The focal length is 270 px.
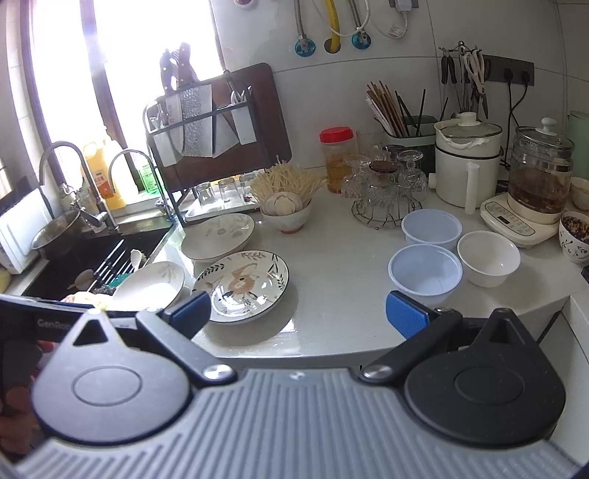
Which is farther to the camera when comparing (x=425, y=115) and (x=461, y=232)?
(x=425, y=115)

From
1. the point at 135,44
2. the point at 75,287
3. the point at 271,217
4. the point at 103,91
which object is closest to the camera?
the point at 271,217

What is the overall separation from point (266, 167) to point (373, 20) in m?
0.515

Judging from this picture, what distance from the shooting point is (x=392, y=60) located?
63.3 cm

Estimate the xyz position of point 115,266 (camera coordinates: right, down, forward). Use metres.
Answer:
(-0.608, 0.134, 0.750)

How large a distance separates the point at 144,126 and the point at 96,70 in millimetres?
565

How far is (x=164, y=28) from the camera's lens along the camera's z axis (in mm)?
642

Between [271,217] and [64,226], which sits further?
[64,226]

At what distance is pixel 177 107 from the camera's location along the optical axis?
58.2cm

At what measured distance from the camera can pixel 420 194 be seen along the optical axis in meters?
0.649

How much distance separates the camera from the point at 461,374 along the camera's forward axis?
0.048 metres

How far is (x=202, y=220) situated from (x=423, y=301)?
614 mm

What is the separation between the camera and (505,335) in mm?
67

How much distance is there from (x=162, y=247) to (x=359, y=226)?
20.35 inches

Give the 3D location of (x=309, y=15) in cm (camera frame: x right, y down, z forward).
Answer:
(2.8, -56.8, 57.4)

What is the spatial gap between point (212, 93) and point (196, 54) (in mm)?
242

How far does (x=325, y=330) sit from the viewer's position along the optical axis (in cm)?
37.9

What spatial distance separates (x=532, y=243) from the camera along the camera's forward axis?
37.7cm

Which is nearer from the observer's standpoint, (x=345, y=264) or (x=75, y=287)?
(x=345, y=264)

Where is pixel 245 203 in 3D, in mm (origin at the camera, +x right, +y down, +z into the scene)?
(-151, -63, 758)

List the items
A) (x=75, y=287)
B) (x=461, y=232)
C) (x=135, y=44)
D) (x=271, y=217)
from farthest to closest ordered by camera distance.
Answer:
(x=75, y=287)
(x=135, y=44)
(x=271, y=217)
(x=461, y=232)

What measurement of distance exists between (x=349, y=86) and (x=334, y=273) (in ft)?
1.713

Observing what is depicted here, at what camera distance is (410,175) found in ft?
1.845
